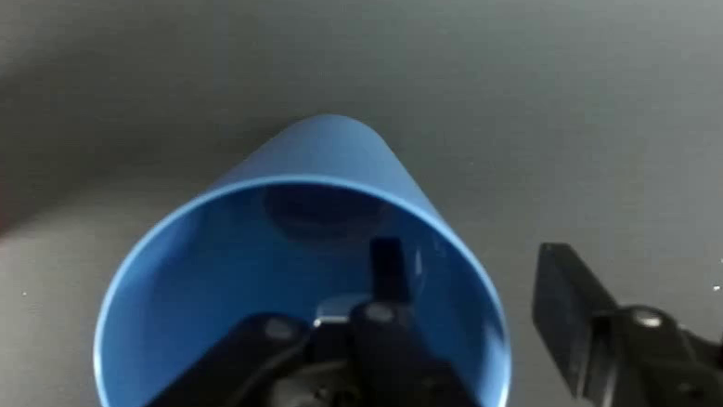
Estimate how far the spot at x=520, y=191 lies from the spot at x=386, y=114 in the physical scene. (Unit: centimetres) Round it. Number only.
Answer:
7
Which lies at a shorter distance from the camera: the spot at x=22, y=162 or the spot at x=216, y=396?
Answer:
spot at x=216, y=396
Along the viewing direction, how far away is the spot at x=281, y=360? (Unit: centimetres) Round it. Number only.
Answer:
11
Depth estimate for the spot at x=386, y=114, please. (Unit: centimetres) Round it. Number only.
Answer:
28
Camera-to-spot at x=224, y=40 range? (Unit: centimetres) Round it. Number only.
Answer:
27
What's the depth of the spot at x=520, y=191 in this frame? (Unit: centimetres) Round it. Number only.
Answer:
29
